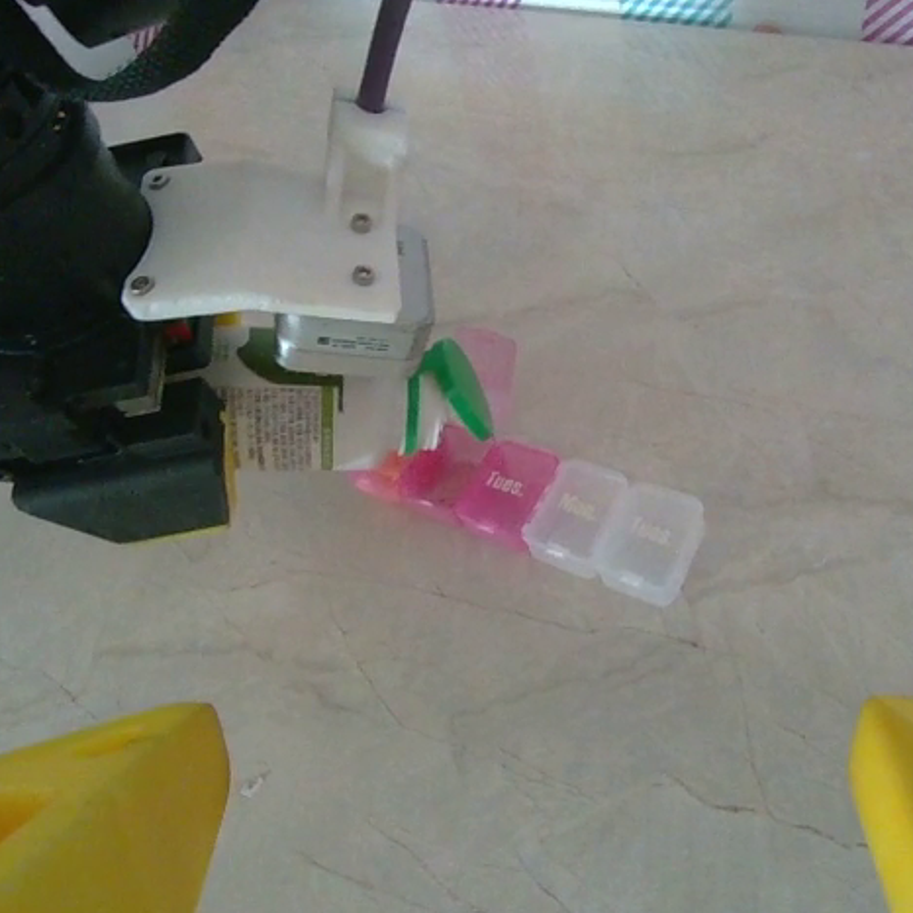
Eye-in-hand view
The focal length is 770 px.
Of the two sideways gaps around the bottle @ (294, 426), is the gap to the left border the larger one?
Answer:
no
If you had to point to where the bottle @ (294, 426) is, would you point left or right of centre?
Answer:
left
